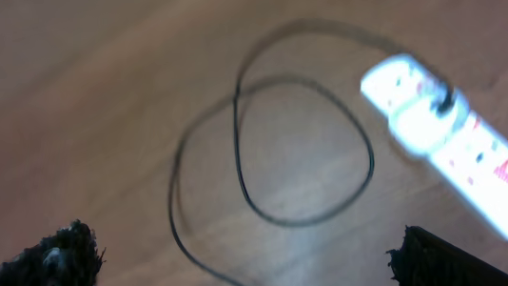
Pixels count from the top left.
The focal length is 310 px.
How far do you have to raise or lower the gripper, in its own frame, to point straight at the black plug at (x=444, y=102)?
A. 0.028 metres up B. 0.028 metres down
B
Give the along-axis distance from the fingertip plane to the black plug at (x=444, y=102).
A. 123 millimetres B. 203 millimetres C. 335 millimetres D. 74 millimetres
B
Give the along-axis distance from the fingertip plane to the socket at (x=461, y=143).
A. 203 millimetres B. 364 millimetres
A
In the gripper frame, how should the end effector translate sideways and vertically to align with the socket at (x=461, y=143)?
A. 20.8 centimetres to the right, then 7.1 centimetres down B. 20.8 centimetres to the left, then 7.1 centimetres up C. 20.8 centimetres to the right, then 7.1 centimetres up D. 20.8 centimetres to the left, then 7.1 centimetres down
A
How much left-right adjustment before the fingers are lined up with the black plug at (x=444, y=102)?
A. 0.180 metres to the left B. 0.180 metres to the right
B
